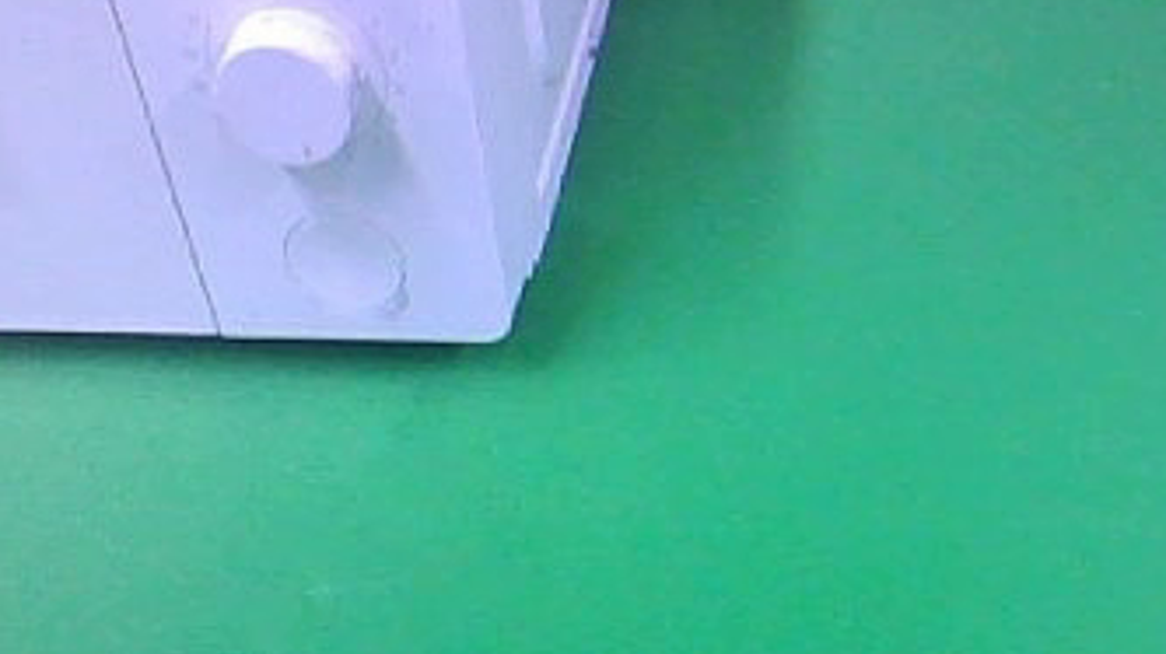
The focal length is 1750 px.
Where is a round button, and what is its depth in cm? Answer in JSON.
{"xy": [292, 71], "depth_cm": 44.7}
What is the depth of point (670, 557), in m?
0.484
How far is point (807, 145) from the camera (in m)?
0.618
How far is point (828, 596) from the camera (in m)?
0.474
